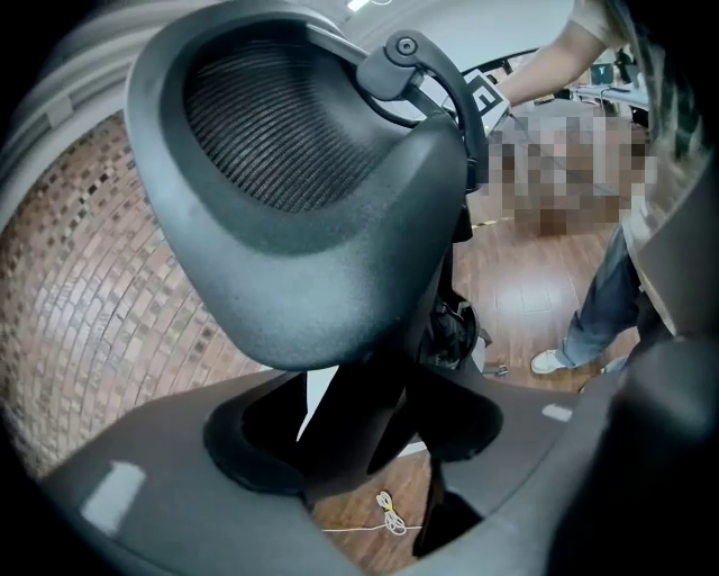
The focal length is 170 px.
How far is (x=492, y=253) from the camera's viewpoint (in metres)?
1.161

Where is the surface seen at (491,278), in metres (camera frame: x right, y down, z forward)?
(0.961, -0.051, 1.063)

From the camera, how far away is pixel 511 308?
2.816 ft

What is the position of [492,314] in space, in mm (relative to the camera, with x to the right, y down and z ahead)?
(857, 189, 930)

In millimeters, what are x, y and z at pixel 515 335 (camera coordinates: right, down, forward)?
(900, 294, 762)

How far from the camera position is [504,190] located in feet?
4.603

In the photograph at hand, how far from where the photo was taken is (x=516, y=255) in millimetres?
1004

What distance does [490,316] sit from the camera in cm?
93.2

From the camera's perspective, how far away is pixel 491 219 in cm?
134.0

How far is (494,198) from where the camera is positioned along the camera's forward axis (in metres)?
1.451

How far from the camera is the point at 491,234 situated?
125.6 centimetres

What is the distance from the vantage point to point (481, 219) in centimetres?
143.0
